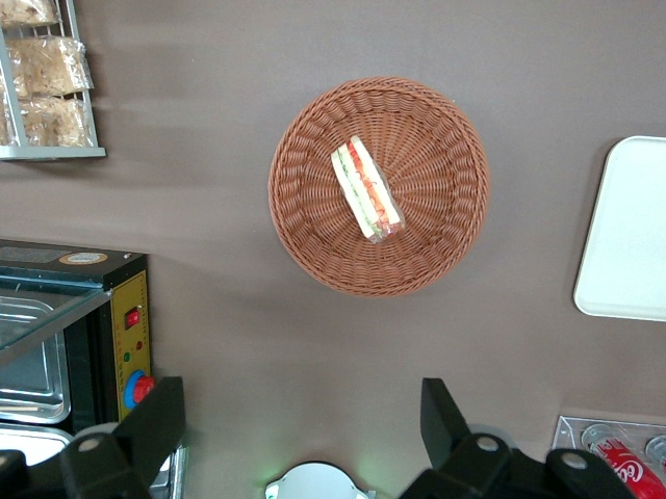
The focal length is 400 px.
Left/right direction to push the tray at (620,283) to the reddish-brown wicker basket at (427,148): left.
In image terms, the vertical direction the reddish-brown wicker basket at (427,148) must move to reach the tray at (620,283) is down.
